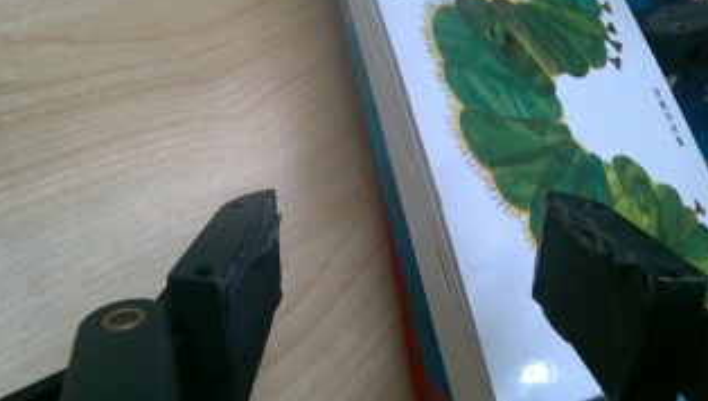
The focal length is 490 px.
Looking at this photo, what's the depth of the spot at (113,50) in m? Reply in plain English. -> Judging by eye, the spot at (113,50) is 0.152 metres from the camera.
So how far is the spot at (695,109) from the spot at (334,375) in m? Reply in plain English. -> Measured point to point, the spot at (695,109) and the spot at (334,375) are 0.209 metres apart.
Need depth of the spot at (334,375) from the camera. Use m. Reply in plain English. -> The camera sees the spot at (334,375) at a depth of 0.142 metres.
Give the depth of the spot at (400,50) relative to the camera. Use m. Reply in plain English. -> The spot at (400,50) has a depth from the camera of 0.148 metres.
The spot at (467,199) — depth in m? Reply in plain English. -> The scene depth at the spot at (467,199) is 0.123 metres.
